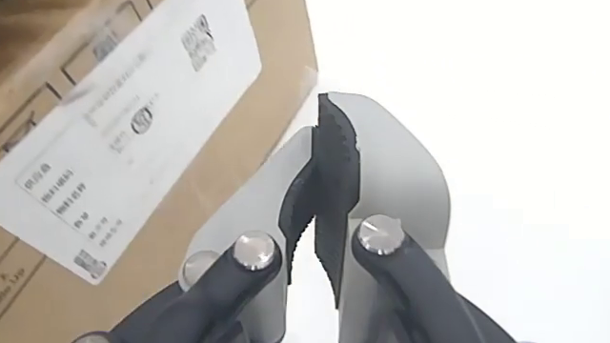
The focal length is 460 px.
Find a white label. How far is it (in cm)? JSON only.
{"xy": [115, 119], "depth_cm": 16.5}
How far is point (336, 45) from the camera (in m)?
0.337
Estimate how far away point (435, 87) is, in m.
0.305
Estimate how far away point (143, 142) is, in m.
0.182
